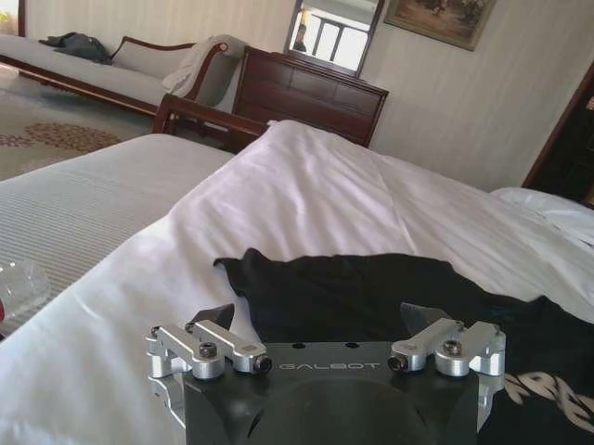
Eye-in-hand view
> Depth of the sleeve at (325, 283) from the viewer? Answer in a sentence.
The camera sees the sleeve at (325, 283) at a depth of 0.45 m.
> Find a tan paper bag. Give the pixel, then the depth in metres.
I'd need a view that shows the tan paper bag, and this one doesn't.
